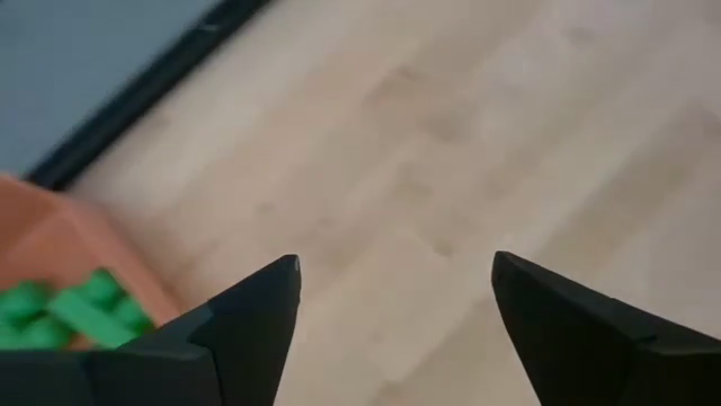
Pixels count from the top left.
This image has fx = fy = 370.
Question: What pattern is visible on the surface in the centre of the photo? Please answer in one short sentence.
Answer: It shows diagonal bands of lighter and darker wood grain.

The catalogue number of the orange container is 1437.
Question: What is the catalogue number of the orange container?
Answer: 1437

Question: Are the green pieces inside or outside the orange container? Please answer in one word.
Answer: Inside

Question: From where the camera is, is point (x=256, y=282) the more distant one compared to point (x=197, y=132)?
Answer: no

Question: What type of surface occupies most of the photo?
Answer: A light wooden surface

